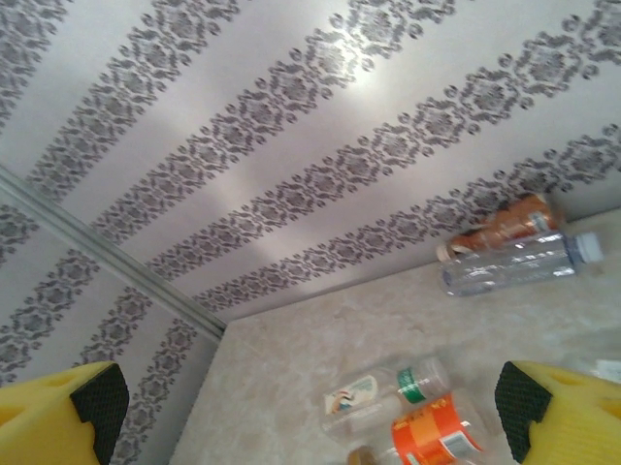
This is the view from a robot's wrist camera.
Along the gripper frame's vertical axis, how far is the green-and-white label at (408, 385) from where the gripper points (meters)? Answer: It's 0.269 meters down.
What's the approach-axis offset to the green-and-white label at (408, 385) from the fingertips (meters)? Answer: 0.248 meters more.
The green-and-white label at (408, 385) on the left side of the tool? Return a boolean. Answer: false
